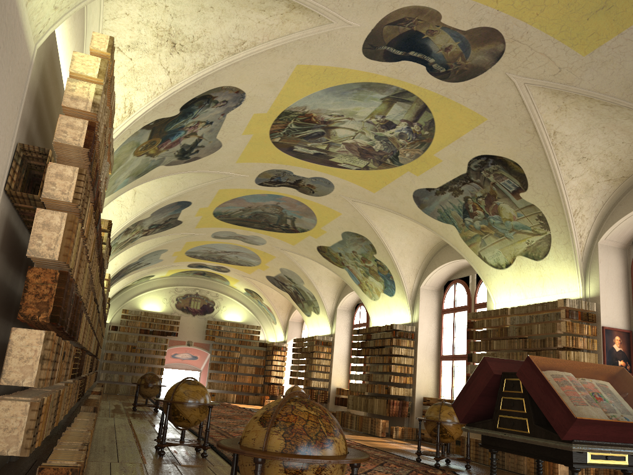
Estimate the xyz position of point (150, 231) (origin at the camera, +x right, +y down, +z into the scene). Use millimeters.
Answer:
(-6061, -615, 20015)

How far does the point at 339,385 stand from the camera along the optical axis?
26.3 metres

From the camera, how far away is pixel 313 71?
1048 centimetres

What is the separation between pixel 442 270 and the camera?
1917 cm

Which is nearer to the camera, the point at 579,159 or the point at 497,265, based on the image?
the point at 579,159

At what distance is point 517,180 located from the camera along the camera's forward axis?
12.7 m

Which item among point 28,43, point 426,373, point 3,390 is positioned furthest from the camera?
point 426,373

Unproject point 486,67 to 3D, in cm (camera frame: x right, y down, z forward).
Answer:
(313, -332, 1006)

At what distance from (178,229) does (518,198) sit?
13298 millimetres

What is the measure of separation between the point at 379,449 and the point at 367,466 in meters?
3.48

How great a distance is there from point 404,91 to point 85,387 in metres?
11.8

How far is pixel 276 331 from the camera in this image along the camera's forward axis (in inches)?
1407

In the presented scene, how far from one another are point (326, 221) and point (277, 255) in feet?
21.0

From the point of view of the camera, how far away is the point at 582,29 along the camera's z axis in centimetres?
868

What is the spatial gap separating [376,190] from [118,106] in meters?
8.65

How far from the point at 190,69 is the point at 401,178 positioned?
7.37m

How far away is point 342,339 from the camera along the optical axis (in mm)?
26840

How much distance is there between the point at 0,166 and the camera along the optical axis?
4.40 metres

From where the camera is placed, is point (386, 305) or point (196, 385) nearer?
point (196, 385)

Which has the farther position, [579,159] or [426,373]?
[426,373]

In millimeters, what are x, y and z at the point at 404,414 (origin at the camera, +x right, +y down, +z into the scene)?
(3001, 5639, 18672)

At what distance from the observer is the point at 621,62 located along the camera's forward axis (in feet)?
29.4

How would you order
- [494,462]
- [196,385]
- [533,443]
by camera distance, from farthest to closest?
[196,385], [494,462], [533,443]
